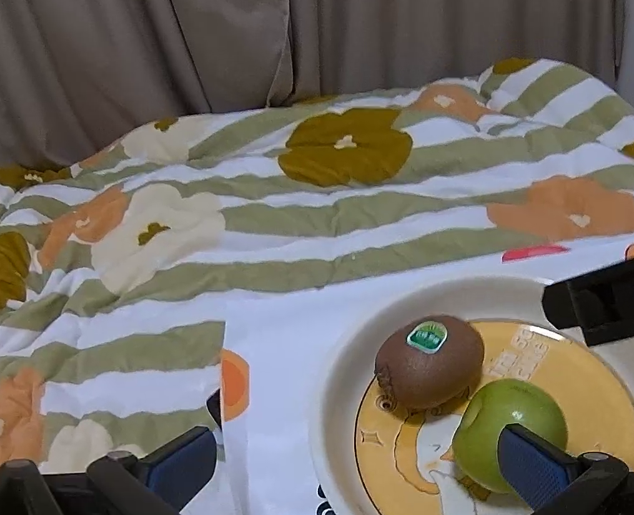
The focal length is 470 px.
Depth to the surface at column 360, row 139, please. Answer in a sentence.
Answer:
The z-distance from the camera to the surface at column 360, row 139 is 0.891 m.
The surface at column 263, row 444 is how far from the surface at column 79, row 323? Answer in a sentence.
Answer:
Measured point to point, the surface at column 79, row 323 and the surface at column 263, row 444 are 0.556 m apart.
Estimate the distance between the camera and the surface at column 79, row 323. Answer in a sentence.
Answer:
From the viewpoint of this photo, the surface at column 79, row 323 is 0.671 m away.
